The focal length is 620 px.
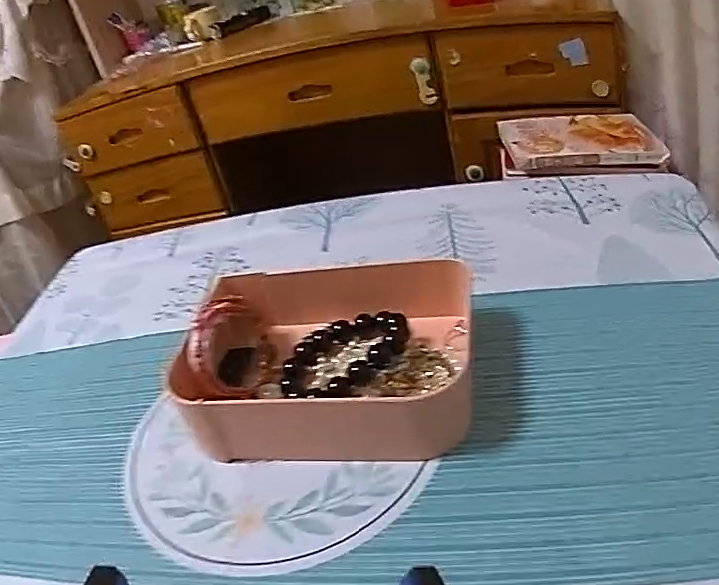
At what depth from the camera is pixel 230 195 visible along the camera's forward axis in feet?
4.384

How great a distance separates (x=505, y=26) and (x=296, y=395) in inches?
35.48

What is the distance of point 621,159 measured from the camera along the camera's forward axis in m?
0.837

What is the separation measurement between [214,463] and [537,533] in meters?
0.192

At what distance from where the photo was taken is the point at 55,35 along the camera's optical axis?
1337mm

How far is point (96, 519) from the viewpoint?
0.326 metres

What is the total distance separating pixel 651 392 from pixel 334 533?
0.200 metres

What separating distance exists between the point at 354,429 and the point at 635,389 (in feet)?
0.555

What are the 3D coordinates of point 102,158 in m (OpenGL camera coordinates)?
(-0.570, 0.327, -1.293)

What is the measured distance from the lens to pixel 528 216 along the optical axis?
0.514 metres

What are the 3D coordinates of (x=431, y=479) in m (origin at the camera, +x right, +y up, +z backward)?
(0.039, -0.096, -0.309)

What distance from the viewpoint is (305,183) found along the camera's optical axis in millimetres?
1578

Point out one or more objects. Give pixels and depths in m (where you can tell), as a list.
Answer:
- black bead bracelet (346, 340)
- pink box (331, 420): 0.312 m

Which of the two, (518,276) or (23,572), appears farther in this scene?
(518,276)

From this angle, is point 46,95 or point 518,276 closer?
point 518,276

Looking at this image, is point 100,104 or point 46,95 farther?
point 46,95

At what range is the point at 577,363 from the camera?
358 millimetres

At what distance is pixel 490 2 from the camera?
113.8cm
